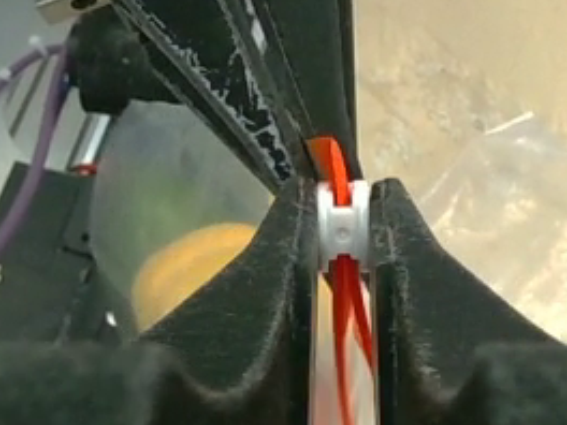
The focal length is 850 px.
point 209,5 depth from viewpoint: 140 mm
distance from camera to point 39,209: 534 mm
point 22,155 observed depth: 548 mm
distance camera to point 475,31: 616 mm
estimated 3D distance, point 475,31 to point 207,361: 581 mm
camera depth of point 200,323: 86 mm
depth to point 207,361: 75 mm
